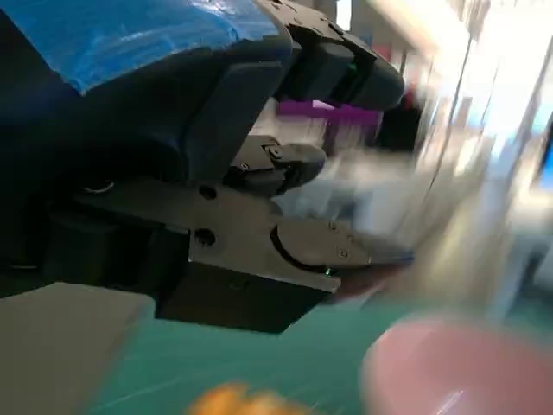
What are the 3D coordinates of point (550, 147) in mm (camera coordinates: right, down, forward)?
(771, -175, 939)

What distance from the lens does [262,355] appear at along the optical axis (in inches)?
14.65

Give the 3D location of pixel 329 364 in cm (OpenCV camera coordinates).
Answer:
(5.9, 16.9, 36.9)

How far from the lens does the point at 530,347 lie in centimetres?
29.5

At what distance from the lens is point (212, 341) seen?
38.8 centimetres

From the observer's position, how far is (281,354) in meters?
0.377

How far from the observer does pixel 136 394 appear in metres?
0.305

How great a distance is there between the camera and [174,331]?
1.301 ft

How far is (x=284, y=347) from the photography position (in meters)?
0.388

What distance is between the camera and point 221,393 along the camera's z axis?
0.273 metres

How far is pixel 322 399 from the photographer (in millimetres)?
322

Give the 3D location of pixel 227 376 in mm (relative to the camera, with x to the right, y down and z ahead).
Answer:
(-48, 167, 338)
